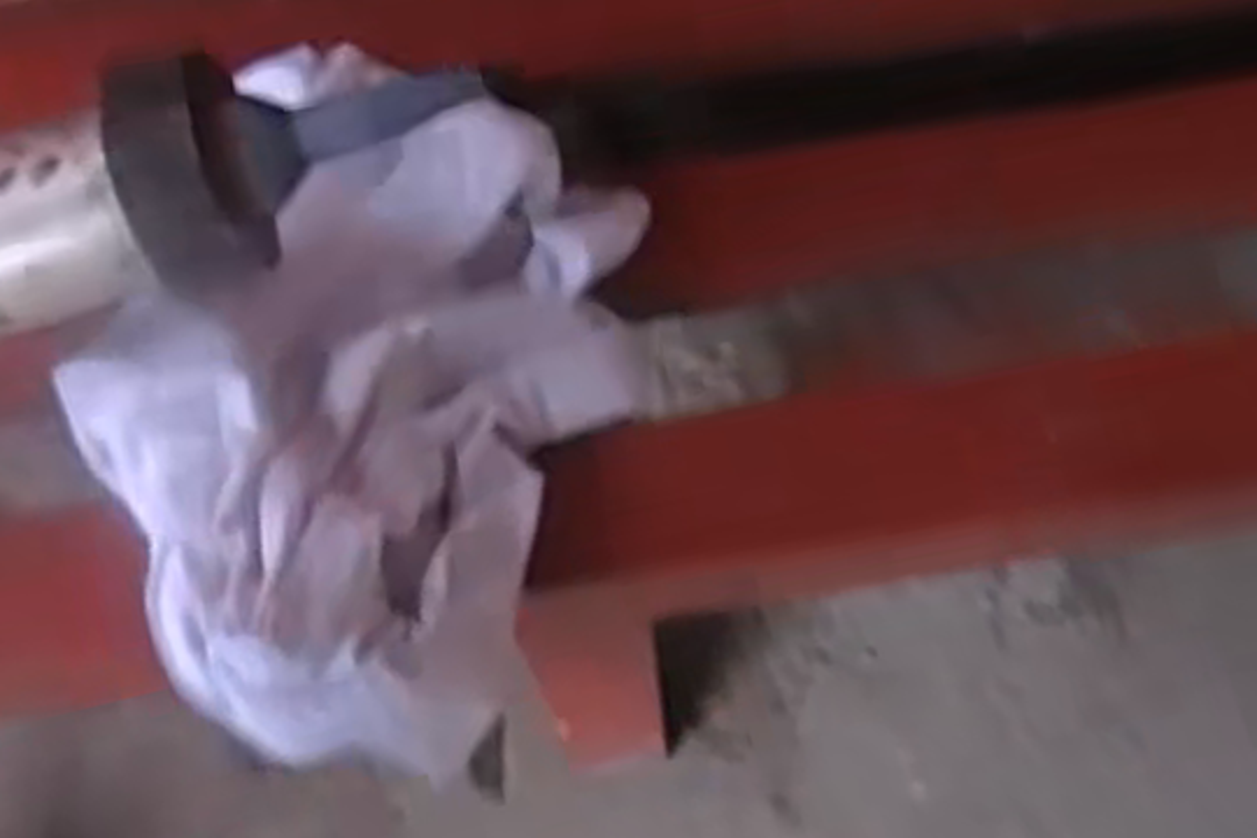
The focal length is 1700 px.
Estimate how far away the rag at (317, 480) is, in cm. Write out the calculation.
Edge pixels: (479, 98), (479, 783)
Physical span ≈ 20.6 cm
Span in pixels = 783 - 98 = 685 px
Distance = focal length · physical span / span in pixels = 1700 · 20.6 / 685 = 51.1 cm
